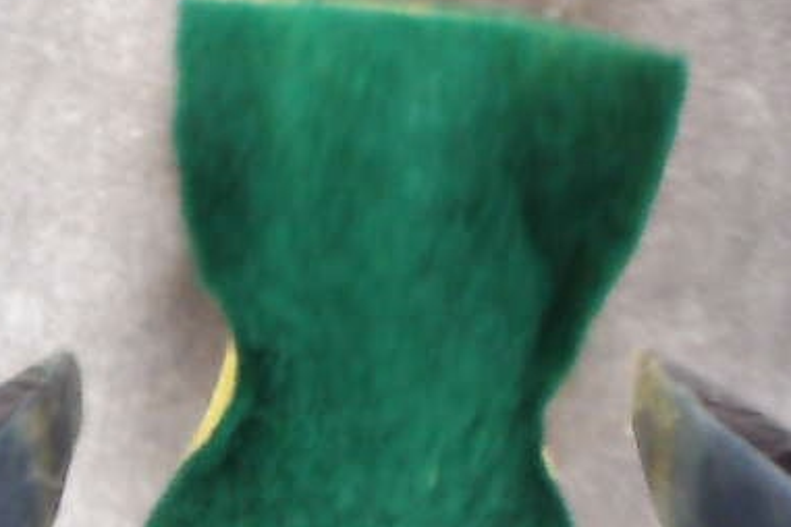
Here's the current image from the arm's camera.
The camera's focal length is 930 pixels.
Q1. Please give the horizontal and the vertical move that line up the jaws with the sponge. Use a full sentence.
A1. The horizontal and vertical correction to target the sponge is 7 millimeters right and 33 millimeters up.

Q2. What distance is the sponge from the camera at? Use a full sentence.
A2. The z-distance from the camera to the sponge is 114 millimeters.

